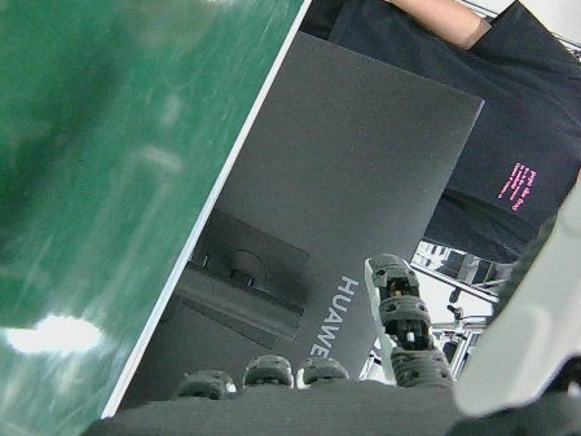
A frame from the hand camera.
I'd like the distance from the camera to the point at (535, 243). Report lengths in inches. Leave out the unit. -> 3.3
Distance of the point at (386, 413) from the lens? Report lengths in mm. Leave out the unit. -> 89
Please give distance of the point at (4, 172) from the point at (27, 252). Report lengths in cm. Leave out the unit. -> 3.0
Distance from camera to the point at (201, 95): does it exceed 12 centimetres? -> yes
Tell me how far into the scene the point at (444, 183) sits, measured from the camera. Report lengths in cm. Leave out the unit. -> 63.1
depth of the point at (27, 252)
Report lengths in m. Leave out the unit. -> 0.151
